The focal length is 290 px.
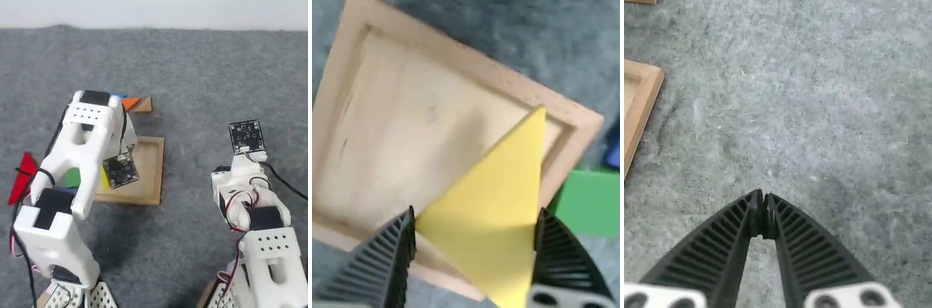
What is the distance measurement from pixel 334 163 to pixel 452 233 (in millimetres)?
83

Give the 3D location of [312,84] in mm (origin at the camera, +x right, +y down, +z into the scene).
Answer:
(-74, -33, 138)

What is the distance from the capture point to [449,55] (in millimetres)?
130

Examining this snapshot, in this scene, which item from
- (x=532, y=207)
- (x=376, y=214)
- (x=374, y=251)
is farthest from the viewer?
(x=376, y=214)

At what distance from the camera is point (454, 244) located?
116mm

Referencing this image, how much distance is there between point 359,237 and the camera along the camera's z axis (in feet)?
0.581

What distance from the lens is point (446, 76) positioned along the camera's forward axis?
13.4 cm

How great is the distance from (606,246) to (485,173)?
0.128 m

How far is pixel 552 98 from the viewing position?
13.7 centimetres

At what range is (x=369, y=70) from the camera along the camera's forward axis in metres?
0.132

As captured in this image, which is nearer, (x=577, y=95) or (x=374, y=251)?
(x=374, y=251)

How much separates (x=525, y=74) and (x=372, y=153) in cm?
8.8

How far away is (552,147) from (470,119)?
0.044 m

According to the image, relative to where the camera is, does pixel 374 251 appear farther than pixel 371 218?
No

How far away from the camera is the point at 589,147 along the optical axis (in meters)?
0.156

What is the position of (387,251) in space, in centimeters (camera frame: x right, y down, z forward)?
(-2.4, 3.0, 8.9)

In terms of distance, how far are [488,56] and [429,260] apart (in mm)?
134

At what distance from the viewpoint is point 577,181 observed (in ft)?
0.513

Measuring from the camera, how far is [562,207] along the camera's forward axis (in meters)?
0.164

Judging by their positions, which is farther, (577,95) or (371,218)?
(371,218)

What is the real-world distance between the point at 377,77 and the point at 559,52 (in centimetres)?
8.4

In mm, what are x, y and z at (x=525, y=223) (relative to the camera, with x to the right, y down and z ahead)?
(23, 27, 112)

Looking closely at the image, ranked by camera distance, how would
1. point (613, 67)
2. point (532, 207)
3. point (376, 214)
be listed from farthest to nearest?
point (376, 214) → point (613, 67) → point (532, 207)
